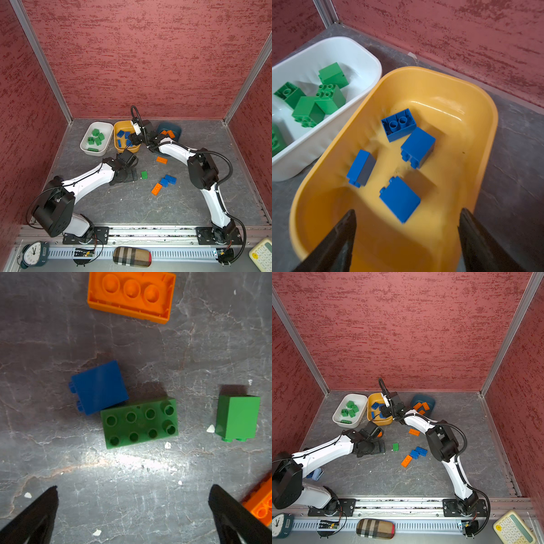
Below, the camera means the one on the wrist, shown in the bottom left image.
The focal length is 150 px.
Query: Required end-effector translation to the blue brick at column 99, row 387? I need it in inches. Positive means right and up and forward.
Result: (-1.0, +1.8, +2.2)
Query: What forward distance along the approach axis separates the fingertips from the eight-stud green brick at column 140, row 422? I need it in inches.
Result: 1.9
Query: Does the ray from the fingers go within 0.33 inches of the eight-stud green brick at column 140, row 422? (Y/N)
Result: N.
